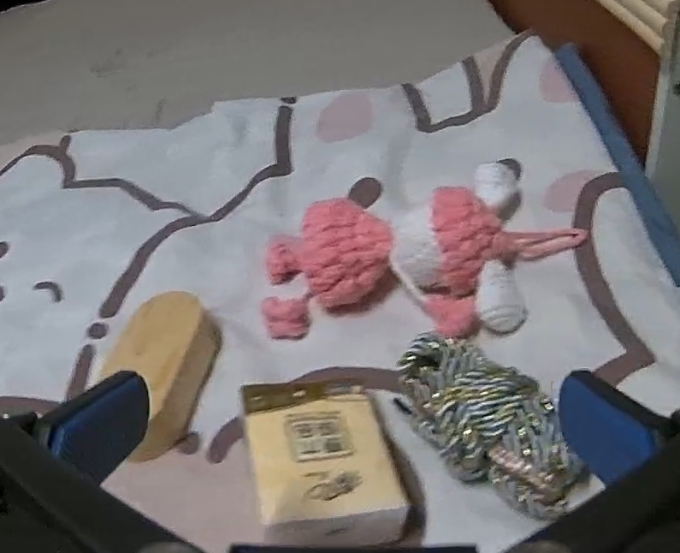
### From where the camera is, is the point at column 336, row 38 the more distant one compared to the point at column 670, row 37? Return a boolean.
True

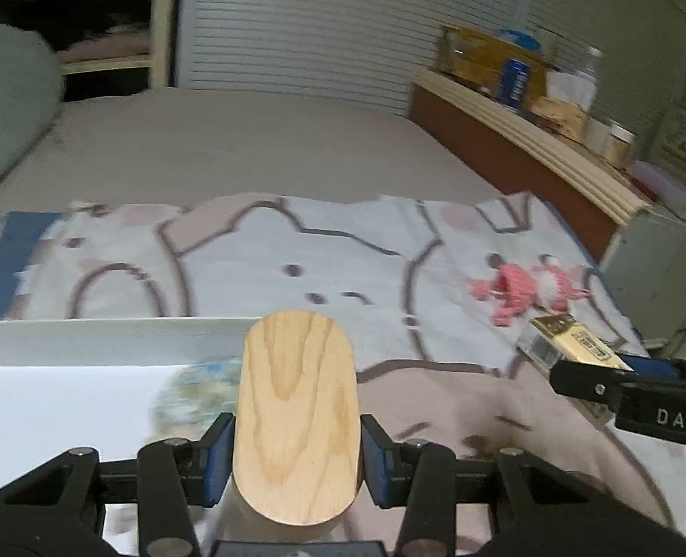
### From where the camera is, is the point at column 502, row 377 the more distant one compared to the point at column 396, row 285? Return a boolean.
False

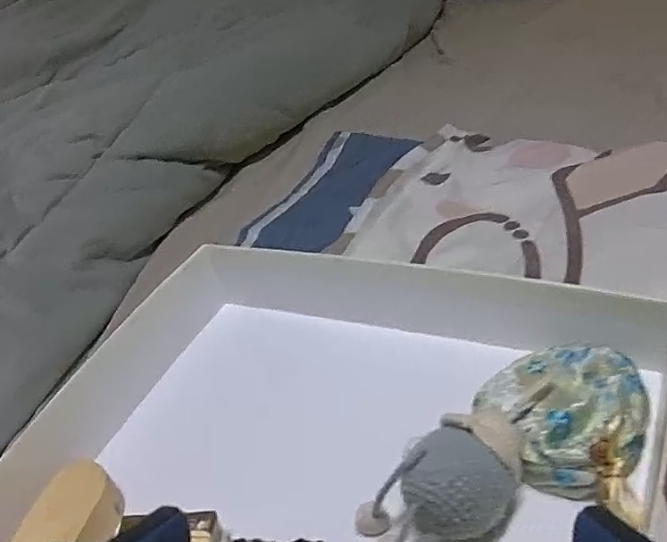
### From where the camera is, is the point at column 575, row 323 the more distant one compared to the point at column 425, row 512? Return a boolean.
True

